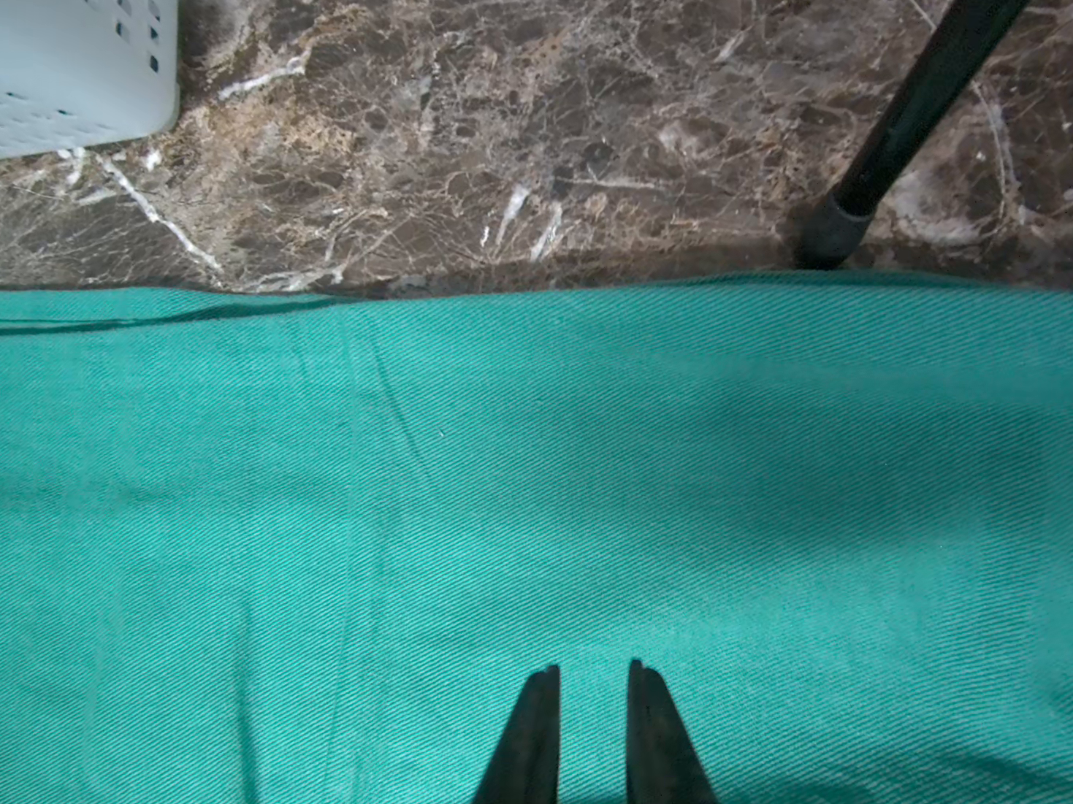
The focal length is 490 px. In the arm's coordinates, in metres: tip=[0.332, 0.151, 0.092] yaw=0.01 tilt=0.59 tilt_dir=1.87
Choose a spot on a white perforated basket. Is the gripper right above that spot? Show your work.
White perforated basket: pixel (31, 44)
Going straight down, the gripper lands at: (629, 587)
Error right in the picture ≈ -0.187 m
Error up in the picture ≈ 0.164 m
Picture right, in the arm's axes = (cos(yaw), sin(yaw)) = (cos(0.01), sin(0.01)) = (1.000, 0.010)
Picture up, in the arm's axes = (-sin(yaw), cos(yaw)) = (-0.010, 1.000)
Move = error right * picture right + error up * picture up = -0.187 * (1.000, 0.010) + 0.164 * (-0.010, 1.000) = (-0.189, 0.162) m
New position = tip + move = (0.332, 0.151) + (-0.189, 0.162) = (0.143, 0.313) m
Distance to move = sqrt((-0.189)^2 + 0.162^2) = 0.249 m
Lined up (within 0.02 m)? 0.249 >= 0.02, so no
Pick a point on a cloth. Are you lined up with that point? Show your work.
Cloth: pixel (927, 515)
Going straight down, the gripper lands at: (629, 587)
Error right in the picture ≈ 0.094 m
Error up in the picture ≈ 0.025 m
Picture right, in the arm's axes = (cos(yaw), sin(yaw)) = (cos(0.01), sin(0.01)) = (1.000, 0.010)
Picture up, in the arm's axes = (-sin(yaw), cos(yaw)) = (-0.010, 1.000)
Move = error right * picture right + error up * picture up = 0.094 * (1.000, 0.010) + 0.025 * (-0.010, 1.000) = (0.094, 0.026) m
New position = tip + move = (0.332, 0.151) + (0.094, 0.026) = (0.426, 0.177) m
Distance to move = sqrt(0.094^2 + 0.026^2) = 0.098 m
Lined up (within 0.02 m)? 0.098 >= 0.02, so no
